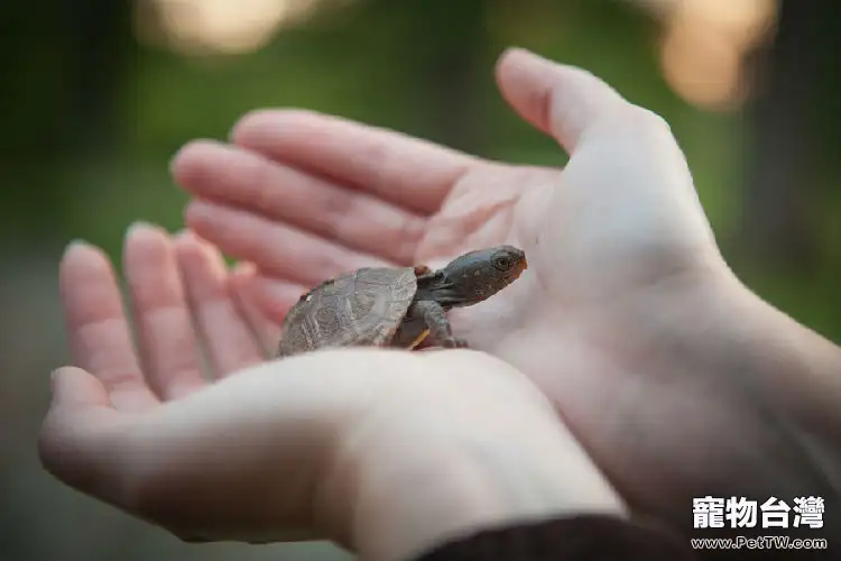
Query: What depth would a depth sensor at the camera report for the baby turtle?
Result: 181 millimetres
